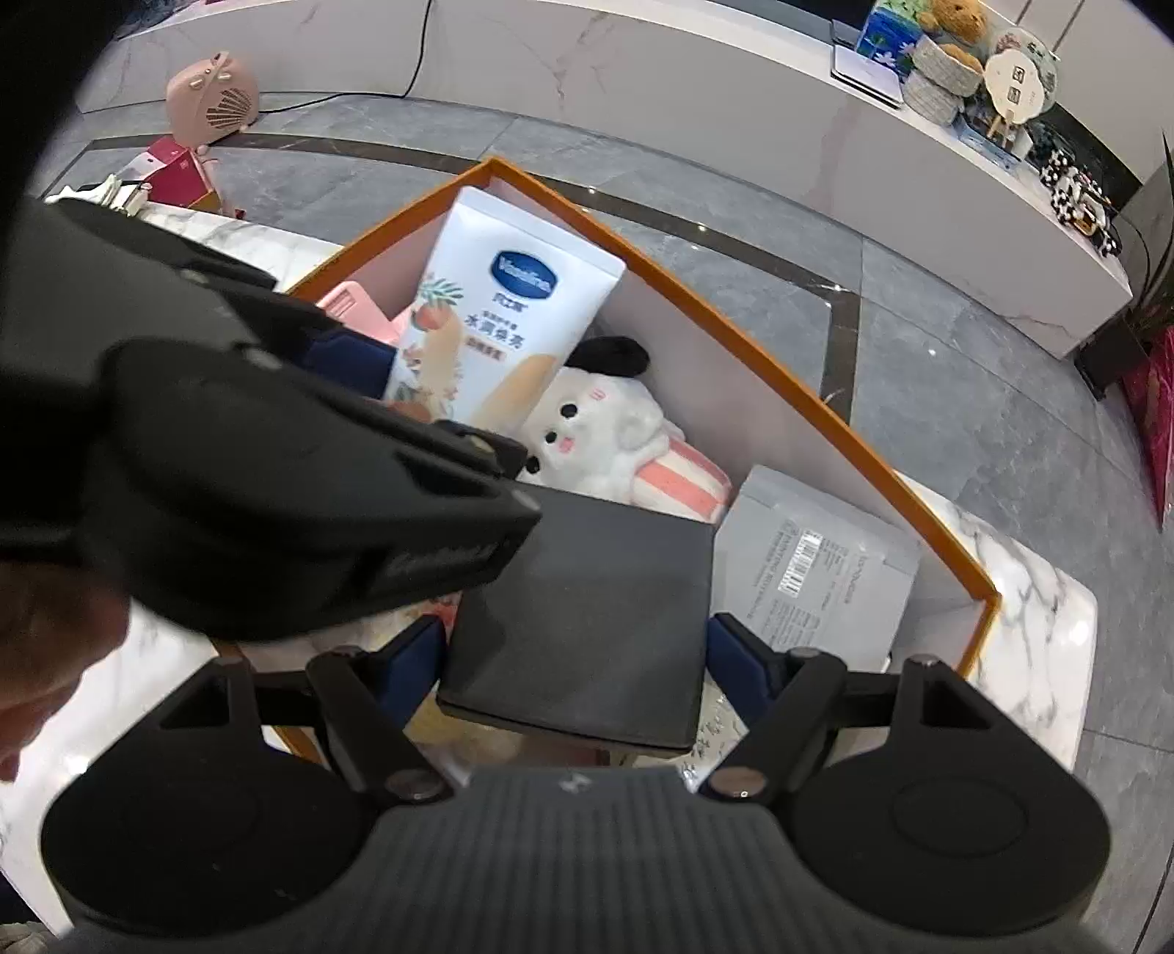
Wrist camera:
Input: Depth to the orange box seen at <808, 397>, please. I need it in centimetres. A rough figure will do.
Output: Maybe 19 centimetres.
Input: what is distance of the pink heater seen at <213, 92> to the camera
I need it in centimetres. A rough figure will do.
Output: 80 centimetres.
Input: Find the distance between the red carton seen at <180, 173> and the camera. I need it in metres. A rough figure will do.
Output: About 0.52 metres.
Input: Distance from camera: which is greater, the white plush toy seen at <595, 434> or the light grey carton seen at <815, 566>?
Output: Probably the white plush toy.
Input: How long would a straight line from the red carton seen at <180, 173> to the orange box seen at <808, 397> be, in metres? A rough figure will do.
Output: It comes to 0.85 metres.
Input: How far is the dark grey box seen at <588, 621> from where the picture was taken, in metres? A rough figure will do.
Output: The dark grey box seen at <588, 621> sits about 0.13 metres away.
